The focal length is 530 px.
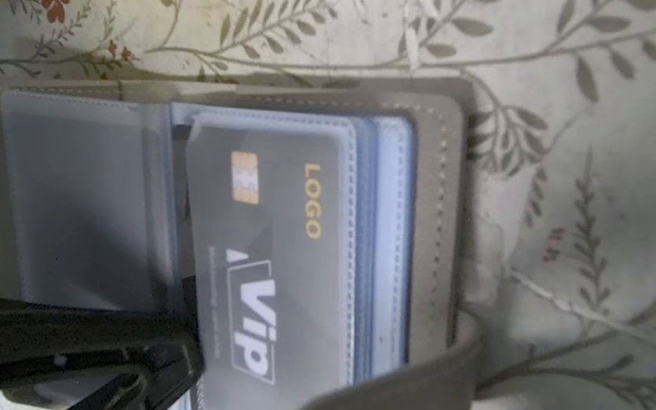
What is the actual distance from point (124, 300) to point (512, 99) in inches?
4.68

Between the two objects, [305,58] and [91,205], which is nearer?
[305,58]

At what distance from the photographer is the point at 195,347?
144 mm

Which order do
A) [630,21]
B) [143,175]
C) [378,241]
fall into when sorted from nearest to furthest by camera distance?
1. [630,21]
2. [378,241]
3. [143,175]

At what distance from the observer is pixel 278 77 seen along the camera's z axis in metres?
0.129

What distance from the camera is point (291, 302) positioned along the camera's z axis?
0.404 feet

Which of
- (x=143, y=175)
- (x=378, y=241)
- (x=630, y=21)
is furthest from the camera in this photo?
(x=143, y=175)

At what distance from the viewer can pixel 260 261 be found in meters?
0.127

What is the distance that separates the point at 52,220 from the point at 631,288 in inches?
6.07

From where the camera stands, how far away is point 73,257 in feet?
0.533

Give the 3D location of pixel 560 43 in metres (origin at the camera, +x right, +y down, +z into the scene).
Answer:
(0.041, -0.027, 0.092)

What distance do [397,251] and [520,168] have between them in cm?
2.8

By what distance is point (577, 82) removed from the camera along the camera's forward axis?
9.1cm

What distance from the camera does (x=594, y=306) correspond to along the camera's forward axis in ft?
0.313

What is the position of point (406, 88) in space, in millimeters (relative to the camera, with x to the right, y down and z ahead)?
(16, -23, 110)

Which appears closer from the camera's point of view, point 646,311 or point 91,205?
point 646,311

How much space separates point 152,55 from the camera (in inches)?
6.02

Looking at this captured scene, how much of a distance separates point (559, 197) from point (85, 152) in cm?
12.3

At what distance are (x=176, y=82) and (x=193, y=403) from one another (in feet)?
0.280

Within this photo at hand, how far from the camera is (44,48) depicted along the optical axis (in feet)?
0.598

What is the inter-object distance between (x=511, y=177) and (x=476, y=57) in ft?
0.074

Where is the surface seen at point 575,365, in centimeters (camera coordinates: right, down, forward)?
(4.7, 2.9, 9.9)
